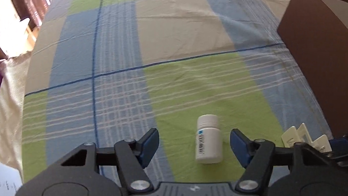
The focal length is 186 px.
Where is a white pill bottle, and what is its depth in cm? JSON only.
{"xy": [208, 142], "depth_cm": 17.1}
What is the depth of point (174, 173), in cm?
17.3
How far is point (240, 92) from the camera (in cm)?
23.8
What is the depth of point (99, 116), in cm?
19.5
